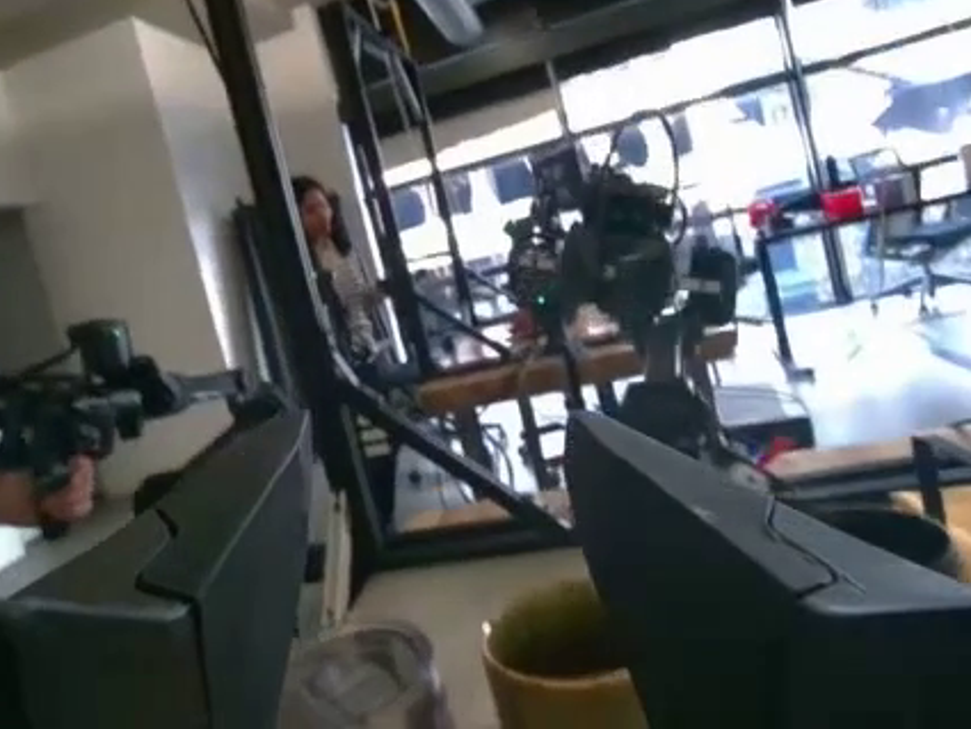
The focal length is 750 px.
**How far is the brown mug from where the fingertips are? Roughly is fine.**
About 32 cm from the brown mug.

